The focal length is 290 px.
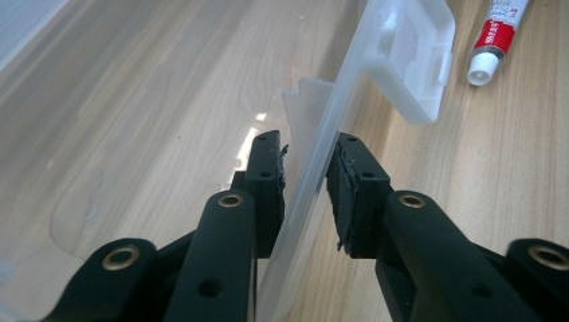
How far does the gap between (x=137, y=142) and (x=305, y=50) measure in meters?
0.147

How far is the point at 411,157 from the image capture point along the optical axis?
0.597 feet

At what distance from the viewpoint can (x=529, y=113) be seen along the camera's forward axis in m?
0.184

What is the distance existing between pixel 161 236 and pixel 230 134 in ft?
0.264

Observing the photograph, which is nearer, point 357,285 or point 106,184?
point 357,285

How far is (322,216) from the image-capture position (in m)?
0.173

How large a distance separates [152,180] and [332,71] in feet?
0.497

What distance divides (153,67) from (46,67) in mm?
104

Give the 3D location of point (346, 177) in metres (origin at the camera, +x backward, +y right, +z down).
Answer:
(-0.088, 0.019, 0.005)

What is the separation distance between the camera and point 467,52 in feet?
0.692

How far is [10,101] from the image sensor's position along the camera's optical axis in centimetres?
24.8

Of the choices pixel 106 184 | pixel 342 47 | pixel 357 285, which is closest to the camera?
pixel 357 285

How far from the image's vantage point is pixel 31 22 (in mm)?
280

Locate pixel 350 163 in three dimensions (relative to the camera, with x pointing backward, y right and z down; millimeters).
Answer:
(-88, 20, 1)

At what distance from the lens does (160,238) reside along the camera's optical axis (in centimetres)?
18.1

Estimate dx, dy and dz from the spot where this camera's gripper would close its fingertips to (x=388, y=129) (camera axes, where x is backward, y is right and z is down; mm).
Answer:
(-81, 59, -23)

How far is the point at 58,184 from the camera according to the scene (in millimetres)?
209

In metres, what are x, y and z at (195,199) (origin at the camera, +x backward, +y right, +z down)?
(-0.189, -0.058, 0.025)

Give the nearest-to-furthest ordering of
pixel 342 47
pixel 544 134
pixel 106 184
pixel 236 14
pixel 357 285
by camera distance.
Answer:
pixel 357 285 → pixel 544 134 → pixel 106 184 → pixel 342 47 → pixel 236 14

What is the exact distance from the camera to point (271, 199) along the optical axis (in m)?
0.083

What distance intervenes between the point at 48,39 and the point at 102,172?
0.169 meters

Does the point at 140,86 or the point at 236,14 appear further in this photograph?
the point at 236,14

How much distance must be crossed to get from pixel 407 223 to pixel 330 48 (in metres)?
0.193

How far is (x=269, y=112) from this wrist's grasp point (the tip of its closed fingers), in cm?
10.9

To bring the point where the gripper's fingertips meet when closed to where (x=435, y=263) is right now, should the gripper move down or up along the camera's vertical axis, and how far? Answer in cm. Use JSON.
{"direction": "down", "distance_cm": 1.7}

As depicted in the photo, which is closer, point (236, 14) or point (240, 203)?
point (240, 203)

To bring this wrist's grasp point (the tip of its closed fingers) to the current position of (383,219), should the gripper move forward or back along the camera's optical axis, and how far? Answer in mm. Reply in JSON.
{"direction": "back", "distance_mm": 31}
